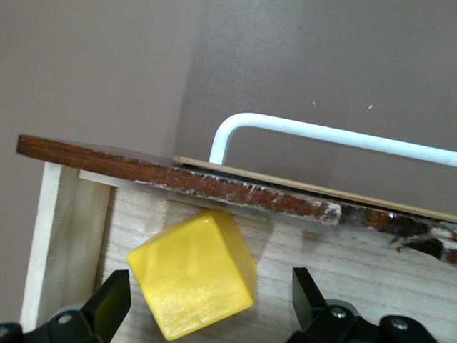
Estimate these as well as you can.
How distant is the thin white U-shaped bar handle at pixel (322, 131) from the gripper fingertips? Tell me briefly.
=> The thin white U-shaped bar handle at pixel (322, 131) is 10.2 cm away.
